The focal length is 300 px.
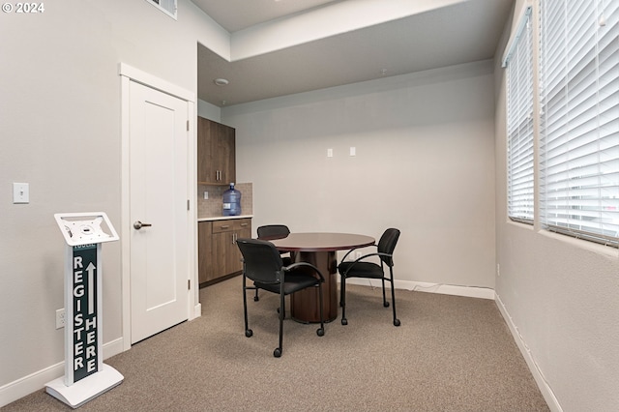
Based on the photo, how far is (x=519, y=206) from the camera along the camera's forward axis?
248 centimetres

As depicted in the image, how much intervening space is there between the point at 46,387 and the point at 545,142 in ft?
11.0

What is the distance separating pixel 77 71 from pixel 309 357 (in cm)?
260

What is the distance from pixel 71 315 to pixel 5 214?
70 centimetres

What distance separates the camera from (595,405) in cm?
120

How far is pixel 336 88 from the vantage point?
4387 millimetres

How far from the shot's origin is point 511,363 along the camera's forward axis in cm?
212

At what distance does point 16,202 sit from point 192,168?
1.38 metres

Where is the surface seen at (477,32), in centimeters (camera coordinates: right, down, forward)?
(166, -172, 298)

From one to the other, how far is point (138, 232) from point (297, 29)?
2.57 m

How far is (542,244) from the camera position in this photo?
5.90 ft

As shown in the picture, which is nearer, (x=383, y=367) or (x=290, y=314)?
(x=383, y=367)

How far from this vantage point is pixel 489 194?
3.59 m

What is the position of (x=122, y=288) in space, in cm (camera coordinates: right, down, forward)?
(-147, 65, 236)

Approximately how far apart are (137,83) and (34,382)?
7.20 ft

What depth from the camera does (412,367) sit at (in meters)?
2.07

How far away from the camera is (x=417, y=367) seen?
6.83 ft

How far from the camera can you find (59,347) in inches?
77.7

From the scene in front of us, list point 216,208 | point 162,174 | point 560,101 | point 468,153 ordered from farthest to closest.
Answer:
point 216,208
point 468,153
point 162,174
point 560,101

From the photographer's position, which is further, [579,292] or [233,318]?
[233,318]

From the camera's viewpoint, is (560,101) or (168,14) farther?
(168,14)

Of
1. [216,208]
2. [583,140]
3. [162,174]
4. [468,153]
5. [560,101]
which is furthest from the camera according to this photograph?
[216,208]

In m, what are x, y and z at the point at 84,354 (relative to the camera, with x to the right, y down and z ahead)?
(-1.40, 0.92, 1.87)
